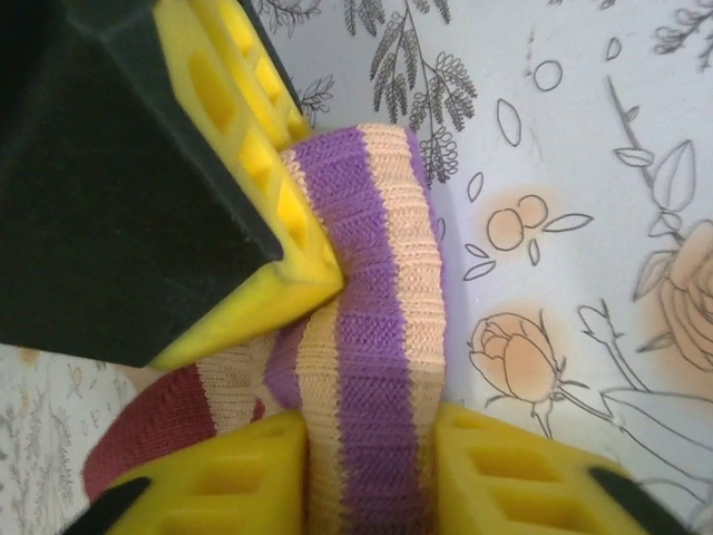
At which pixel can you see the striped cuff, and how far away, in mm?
[373, 290], 80 mm

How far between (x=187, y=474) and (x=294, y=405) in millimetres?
25

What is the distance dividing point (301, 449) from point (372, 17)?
109 millimetres

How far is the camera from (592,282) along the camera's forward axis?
8.0 centimetres

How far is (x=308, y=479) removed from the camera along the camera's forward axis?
8.1 centimetres

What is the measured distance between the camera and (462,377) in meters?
0.094

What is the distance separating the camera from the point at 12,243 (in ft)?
0.176

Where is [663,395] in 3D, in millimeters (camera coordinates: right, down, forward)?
(51, 21, 72)

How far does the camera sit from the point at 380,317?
7.8 centimetres

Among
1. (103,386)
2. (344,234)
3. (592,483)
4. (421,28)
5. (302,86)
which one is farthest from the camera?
(103,386)

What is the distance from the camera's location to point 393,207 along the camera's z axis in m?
0.081

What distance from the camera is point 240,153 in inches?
2.37

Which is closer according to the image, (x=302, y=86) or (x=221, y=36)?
(x=221, y=36)

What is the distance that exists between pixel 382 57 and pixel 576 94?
0.169 feet

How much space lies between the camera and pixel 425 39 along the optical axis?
10.6 cm

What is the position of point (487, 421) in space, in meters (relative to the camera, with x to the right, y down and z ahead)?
(0.023, 0.028, 0.078)

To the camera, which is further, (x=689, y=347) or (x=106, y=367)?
(x=106, y=367)
